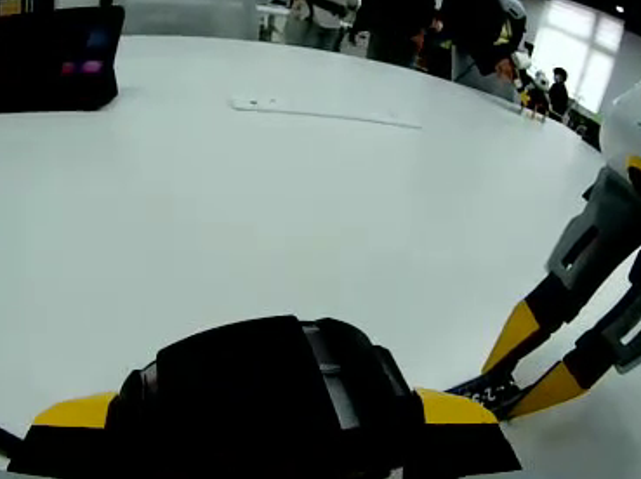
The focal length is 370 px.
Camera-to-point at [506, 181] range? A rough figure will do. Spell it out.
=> Fifty centimetres
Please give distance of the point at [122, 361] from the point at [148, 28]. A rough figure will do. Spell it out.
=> One hundred seven centimetres
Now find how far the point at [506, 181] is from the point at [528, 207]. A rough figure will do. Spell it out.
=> Seven centimetres
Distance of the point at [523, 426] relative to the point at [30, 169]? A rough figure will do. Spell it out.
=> Forty-two centimetres
